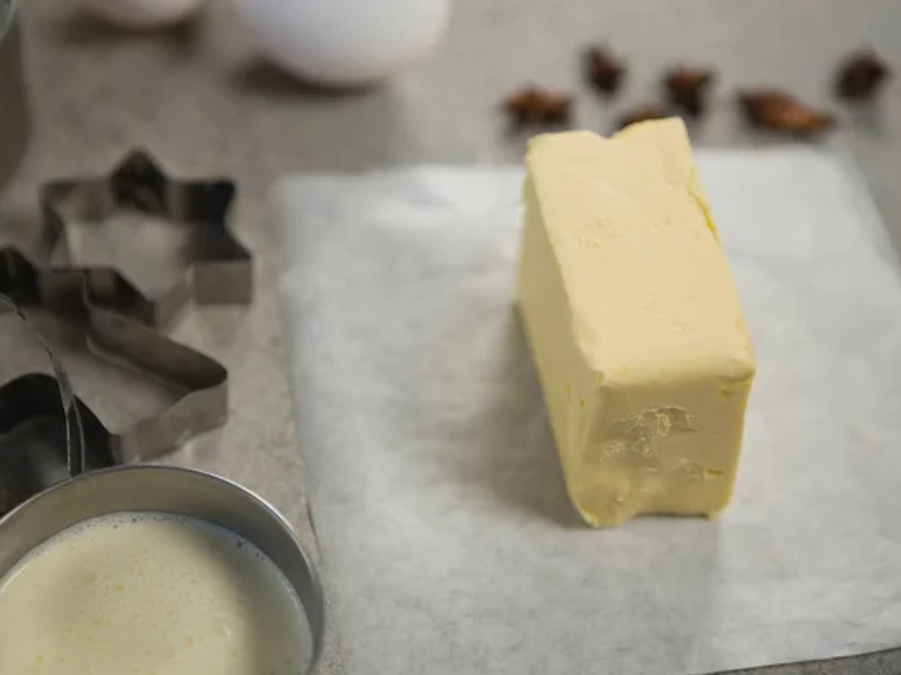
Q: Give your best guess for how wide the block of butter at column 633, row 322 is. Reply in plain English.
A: About 4.7 centimeters, judging by the image.
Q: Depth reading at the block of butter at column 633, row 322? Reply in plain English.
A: The block of butter at column 633, row 322 sits about 41.6 centimeters away.
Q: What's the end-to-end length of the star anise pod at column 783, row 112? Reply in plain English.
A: I'd put the star anise pod at column 783, row 112 at 2.6 centimeters.
